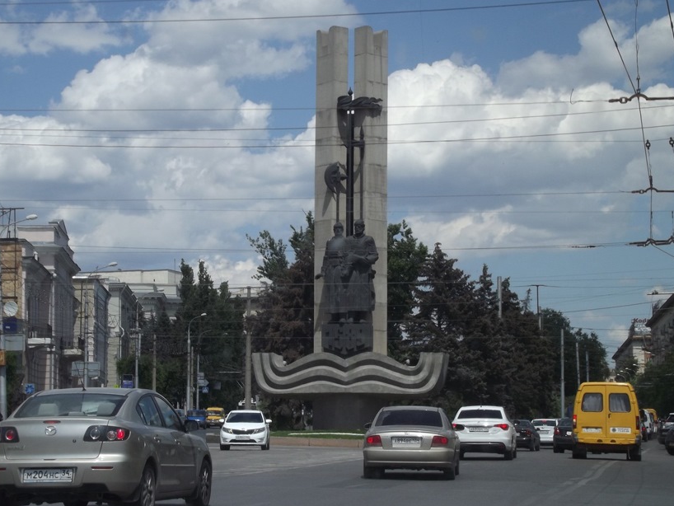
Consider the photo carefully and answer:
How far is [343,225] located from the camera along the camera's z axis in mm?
56864

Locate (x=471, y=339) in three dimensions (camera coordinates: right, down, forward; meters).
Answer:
(9.49, 6.06, 77.46)

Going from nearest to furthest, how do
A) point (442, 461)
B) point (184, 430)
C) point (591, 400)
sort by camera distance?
point (184, 430), point (442, 461), point (591, 400)

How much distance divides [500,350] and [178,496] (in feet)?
215

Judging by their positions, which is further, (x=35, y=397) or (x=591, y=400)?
(x=591, y=400)

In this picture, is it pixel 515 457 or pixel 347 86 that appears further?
pixel 347 86

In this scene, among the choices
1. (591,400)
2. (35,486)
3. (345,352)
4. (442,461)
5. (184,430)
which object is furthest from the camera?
(345,352)

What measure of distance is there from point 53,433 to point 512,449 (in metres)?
22.6

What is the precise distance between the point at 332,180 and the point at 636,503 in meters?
41.9

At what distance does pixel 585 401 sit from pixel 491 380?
149 ft

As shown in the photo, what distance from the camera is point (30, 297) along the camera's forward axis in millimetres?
70048

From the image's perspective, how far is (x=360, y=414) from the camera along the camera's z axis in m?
56.7

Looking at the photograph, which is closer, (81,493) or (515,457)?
(81,493)

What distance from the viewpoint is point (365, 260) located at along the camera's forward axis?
55775mm

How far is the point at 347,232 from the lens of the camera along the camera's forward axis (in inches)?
2265

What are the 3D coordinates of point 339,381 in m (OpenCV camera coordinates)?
(0.15, 6.43, 54.94)

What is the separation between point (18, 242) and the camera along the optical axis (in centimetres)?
6633

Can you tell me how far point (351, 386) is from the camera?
54.7 meters

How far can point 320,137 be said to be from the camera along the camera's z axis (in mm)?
58490

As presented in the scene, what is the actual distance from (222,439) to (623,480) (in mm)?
19746

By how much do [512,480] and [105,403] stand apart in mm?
11403

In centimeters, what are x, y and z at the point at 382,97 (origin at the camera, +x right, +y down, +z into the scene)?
(244, -829, 5866)

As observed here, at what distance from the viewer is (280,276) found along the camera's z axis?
7938 cm
